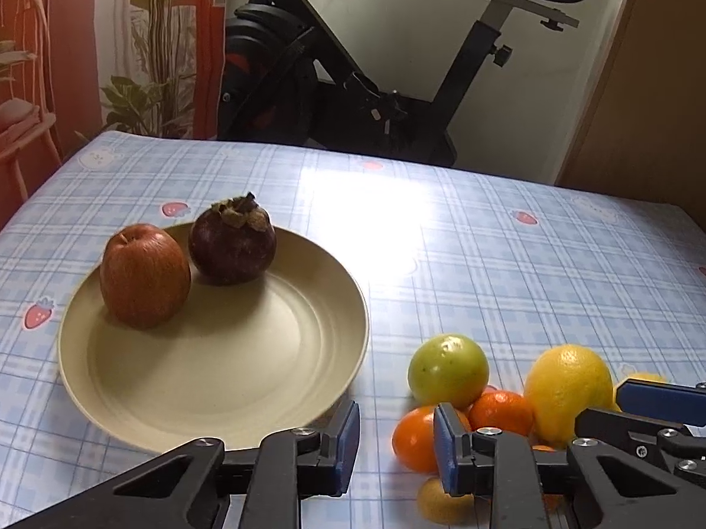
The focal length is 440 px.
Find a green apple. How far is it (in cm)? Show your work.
Position in the image: (450, 366)
Endpoints: (409, 366), (489, 374)
Apparent span = √((489 - 409)² + (374 - 366)²) = 80 px
Actual span ≈ 4.6 cm
Depth = focal length · actual span / apparent span = 440 · 4.6 / 80 = 25.3 cm
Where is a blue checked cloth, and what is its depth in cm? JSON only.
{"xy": [526, 268], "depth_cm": 38.7}
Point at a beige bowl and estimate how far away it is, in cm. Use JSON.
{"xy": [256, 359], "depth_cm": 25.7}
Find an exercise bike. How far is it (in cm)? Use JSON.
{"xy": [273, 97], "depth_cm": 108.3}
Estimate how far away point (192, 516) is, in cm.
6.7
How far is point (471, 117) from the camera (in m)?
1.248
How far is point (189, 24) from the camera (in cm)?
78.0
